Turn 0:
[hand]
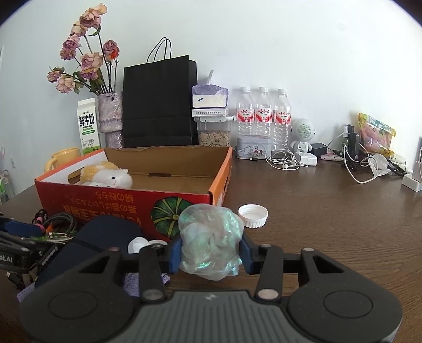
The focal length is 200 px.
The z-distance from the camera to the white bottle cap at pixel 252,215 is 269 mm.
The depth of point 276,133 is 612 mm.
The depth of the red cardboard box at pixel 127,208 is 218 mm.
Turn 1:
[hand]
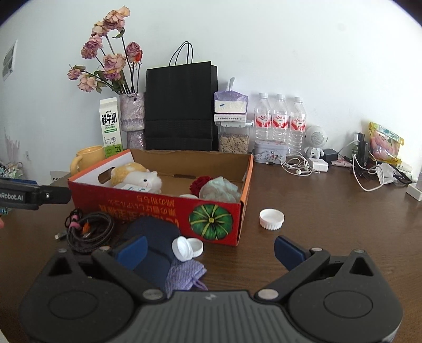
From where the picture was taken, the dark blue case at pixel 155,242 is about 215 mm away.
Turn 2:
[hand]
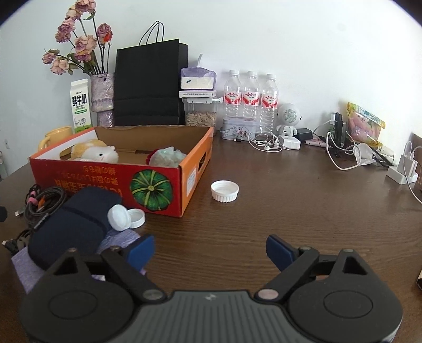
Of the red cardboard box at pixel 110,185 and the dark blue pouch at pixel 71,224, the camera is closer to the dark blue pouch.
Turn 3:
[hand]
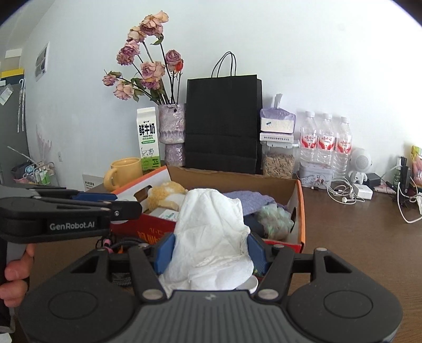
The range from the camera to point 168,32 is 637 mm.
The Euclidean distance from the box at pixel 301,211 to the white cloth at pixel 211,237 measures 188 mm.
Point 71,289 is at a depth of 48 mm.
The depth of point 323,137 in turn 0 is 628 mm.
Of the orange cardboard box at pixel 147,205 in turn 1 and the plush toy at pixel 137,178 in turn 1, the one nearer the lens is the orange cardboard box.
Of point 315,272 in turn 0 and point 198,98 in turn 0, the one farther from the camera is point 198,98 in turn 0.
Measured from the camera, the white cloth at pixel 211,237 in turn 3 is 134 mm away.
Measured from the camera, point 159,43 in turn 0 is 571 mm away.
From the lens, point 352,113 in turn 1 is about 572 mm away.
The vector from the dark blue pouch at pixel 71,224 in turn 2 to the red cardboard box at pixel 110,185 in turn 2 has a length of 91 mm.
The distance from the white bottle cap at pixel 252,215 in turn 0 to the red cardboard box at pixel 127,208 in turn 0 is 167 mm.
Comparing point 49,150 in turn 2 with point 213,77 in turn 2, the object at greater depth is point 213,77 in turn 2.
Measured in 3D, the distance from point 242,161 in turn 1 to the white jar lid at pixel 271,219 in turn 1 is 178 mm.
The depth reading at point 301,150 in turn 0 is 620 mm.
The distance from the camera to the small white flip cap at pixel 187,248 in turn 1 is 230 mm.
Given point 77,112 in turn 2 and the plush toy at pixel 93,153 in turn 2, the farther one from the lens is point 77,112 in turn 2.
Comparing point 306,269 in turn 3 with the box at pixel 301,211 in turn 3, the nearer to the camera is point 306,269 in turn 3.
